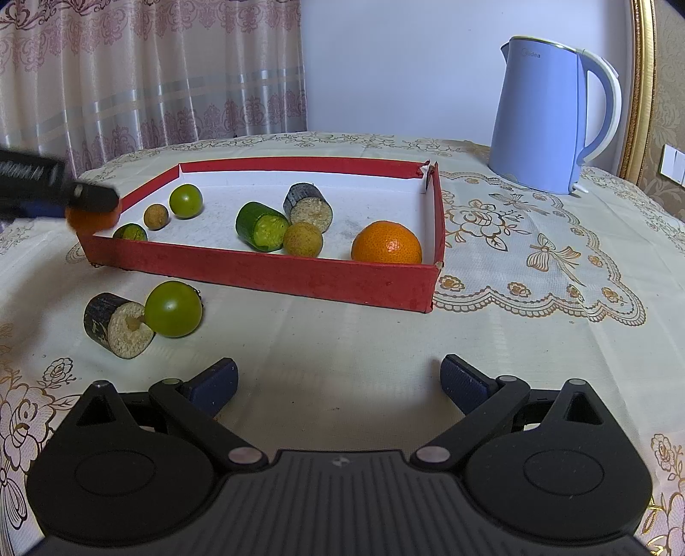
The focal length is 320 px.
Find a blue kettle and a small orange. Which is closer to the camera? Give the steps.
Blue kettle: at (538, 149), depth ~ 36.1 cm
Small orange: at (381, 242), depth ~ 18.3 cm
Comparison: 18.3 < 36.1
Answer: small orange
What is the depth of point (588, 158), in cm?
33.2
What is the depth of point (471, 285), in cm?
21.4
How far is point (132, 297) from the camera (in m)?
0.206
